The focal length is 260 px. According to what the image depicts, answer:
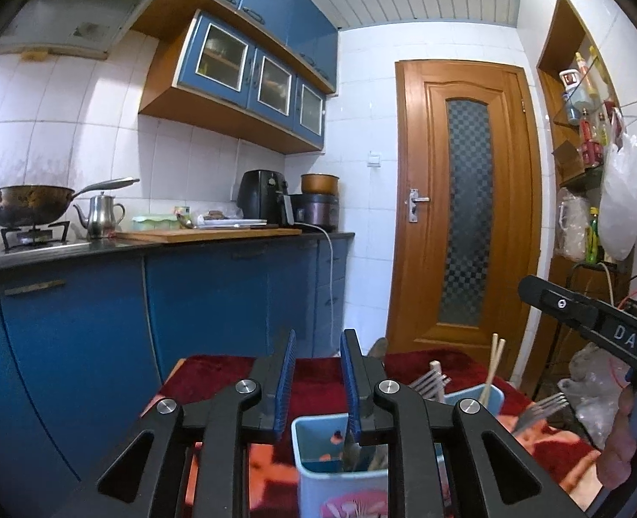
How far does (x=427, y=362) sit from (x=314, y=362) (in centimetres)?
21.6

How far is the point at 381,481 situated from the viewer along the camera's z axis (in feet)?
0.38

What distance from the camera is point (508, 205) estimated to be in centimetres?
113.9

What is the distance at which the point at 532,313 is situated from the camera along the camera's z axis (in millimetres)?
1108

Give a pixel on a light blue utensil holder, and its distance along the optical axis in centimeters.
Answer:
(326, 462), 16.7 centimeters

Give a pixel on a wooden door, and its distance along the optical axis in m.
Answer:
(462, 222), 1.257 m

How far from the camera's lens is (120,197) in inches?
32.32

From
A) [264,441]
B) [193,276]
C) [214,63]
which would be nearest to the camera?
[264,441]

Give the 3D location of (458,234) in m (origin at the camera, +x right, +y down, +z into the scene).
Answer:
(0.749, -0.135, 1.273)

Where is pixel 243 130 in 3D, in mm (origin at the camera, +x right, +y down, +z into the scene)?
(-389, -667, 1212)

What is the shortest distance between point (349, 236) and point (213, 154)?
906 millimetres

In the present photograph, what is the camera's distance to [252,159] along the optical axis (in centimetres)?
148.4

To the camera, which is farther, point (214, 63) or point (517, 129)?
point (517, 129)

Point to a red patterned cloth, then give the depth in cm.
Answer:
(420, 359), 45.9 cm

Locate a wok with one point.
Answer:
[27,202]

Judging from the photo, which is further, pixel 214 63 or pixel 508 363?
pixel 508 363

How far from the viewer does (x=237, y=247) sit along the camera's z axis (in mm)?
804

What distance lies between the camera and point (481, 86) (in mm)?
1084

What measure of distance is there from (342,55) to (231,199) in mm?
1312

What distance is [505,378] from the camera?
1.19 meters

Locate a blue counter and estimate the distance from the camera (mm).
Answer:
[197,282], 674 mm

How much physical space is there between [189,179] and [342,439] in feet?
4.12
